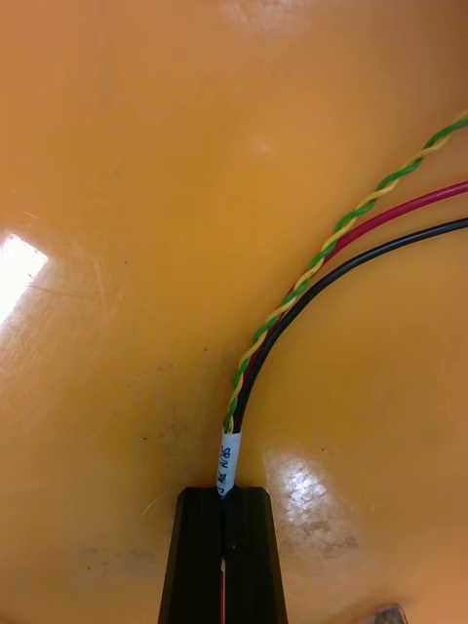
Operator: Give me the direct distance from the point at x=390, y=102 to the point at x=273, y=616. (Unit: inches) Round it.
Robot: 4
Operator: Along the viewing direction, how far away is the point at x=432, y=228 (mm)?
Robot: 80
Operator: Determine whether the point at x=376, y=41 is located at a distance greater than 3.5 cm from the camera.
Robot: Yes
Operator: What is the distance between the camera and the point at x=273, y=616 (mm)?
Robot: 70
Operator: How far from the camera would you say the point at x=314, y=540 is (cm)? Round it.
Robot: 11
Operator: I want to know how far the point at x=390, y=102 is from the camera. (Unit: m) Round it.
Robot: 0.07
